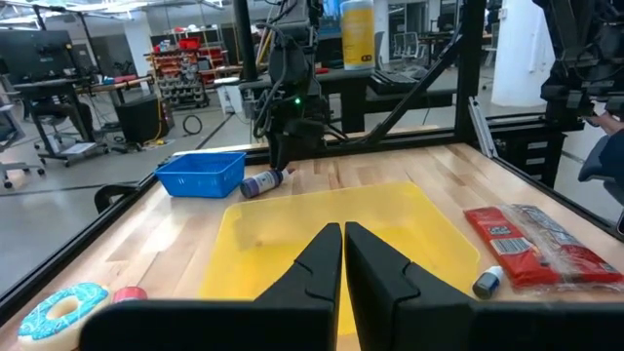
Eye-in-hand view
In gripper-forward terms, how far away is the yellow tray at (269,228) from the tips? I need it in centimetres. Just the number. 30.1
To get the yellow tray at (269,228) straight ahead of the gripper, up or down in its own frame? down
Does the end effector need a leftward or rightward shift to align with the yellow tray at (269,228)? left
